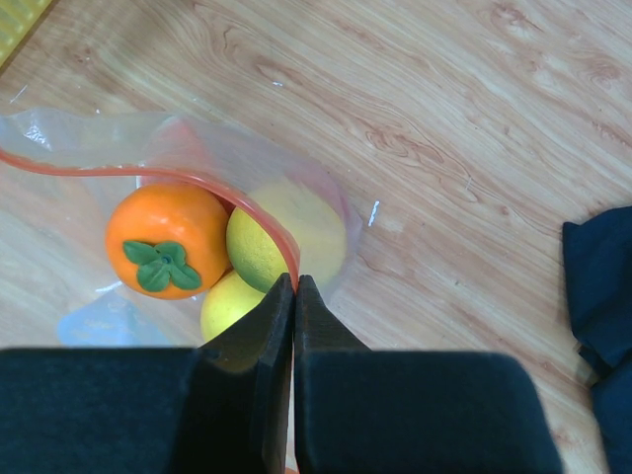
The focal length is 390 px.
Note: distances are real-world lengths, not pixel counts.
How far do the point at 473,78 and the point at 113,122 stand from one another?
0.357 m

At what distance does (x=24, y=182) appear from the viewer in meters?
0.342

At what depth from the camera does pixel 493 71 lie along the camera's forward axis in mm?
395

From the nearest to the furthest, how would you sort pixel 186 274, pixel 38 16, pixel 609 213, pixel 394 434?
1. pixel 394 434
2. pixel 186 274
3. pixel 38 16
4. pixel 609 213

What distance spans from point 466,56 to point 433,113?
7.2 centimetres

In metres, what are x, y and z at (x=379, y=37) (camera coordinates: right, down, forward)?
(0.067, -0.199, 0.385)

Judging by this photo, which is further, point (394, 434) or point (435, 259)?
point (435, 259)

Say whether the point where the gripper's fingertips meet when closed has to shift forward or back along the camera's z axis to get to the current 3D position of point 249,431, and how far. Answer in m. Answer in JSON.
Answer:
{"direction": "back", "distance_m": 0.093}

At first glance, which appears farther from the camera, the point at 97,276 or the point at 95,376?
the point at 97,276

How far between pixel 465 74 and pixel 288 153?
20.1cm

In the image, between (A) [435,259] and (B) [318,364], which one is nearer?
(B) [318,364]

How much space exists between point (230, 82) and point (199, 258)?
205 millimetres

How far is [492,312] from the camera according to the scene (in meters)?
0.379

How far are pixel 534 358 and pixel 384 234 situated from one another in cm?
19.7

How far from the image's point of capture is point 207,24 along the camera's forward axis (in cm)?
36.8

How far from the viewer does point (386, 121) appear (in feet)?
1.247

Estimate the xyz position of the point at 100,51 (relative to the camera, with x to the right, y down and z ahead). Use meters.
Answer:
(-0.200, -0.171, 0.356)

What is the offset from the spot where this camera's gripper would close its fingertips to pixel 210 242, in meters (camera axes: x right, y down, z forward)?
(-0.058, -0.015, 0.092)

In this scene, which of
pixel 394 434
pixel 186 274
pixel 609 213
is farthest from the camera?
pixel 609 213

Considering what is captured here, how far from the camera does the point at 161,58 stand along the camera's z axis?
0.361 m

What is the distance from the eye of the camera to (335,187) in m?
0.370

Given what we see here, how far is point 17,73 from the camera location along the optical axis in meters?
0.347

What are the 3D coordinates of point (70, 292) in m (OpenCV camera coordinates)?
(-0.217, 0.052, 0.340)

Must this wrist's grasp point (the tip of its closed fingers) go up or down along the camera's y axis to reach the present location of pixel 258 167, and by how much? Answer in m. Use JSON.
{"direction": "up", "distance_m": 0.083}

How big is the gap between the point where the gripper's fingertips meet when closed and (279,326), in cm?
5.6

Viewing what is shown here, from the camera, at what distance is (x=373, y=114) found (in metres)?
0.379

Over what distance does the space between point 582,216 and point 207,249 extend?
0.379 metres
